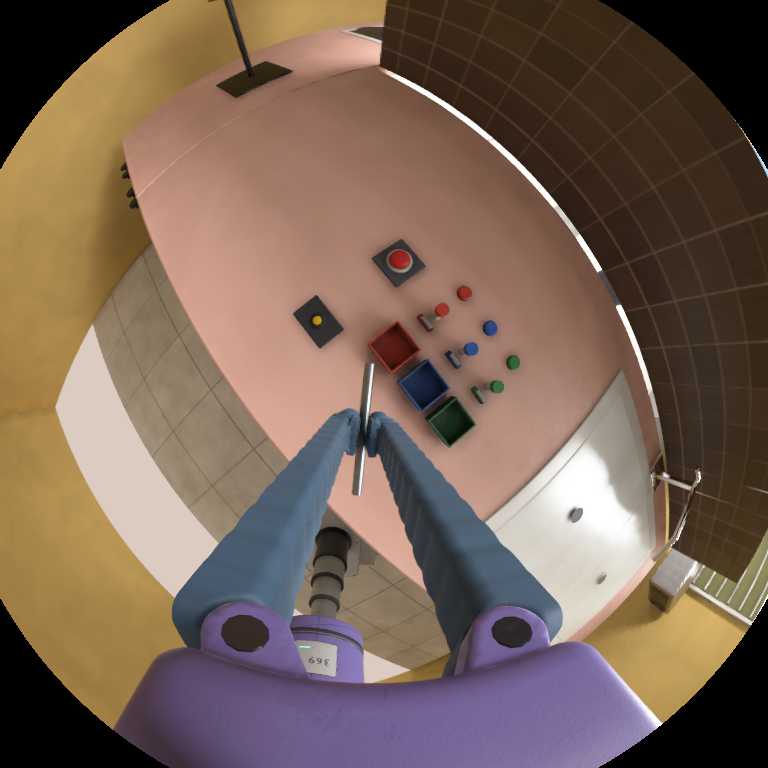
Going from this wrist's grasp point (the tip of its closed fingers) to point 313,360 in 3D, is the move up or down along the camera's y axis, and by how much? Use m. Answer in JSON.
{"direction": "up", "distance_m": 0.099}

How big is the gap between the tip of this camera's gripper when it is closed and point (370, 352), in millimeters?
233

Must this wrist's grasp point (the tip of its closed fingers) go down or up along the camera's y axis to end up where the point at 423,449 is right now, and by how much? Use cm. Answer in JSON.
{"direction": "down", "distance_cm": 7.7}

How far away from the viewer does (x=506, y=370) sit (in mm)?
525

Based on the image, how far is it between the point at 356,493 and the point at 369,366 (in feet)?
0.503

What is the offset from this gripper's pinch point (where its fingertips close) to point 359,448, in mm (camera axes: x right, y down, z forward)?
(-4, 20, 2)

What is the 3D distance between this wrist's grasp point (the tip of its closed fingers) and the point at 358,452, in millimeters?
26

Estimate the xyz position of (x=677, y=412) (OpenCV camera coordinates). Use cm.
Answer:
(99.4, 9.7, 49.2)

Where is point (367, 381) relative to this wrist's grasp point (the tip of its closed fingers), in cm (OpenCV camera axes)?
(0.6, -5.7, -0.1)

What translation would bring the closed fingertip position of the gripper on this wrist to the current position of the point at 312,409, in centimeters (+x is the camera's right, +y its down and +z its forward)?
(-11.3, -0.5, 19.8)

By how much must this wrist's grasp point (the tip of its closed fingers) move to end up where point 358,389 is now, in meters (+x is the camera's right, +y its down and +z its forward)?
(-0.024, -0.044, 0.203)

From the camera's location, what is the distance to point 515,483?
538 mm

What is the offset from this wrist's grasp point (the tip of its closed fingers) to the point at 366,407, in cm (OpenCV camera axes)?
(0.4, -2.8, 0.1)

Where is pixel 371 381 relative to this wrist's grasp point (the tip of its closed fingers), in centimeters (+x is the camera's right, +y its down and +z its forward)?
(1.0, -5.7, 0.1)

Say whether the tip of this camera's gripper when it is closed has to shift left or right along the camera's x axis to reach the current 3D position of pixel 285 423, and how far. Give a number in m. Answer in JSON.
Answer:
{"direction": "left", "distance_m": 0.169}

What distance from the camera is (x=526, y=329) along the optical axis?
1.725 ft

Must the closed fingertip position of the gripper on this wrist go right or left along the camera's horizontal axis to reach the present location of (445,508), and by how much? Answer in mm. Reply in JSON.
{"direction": "right", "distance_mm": 50}

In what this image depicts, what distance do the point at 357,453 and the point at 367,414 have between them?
0.048 m

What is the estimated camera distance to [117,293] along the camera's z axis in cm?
125.6
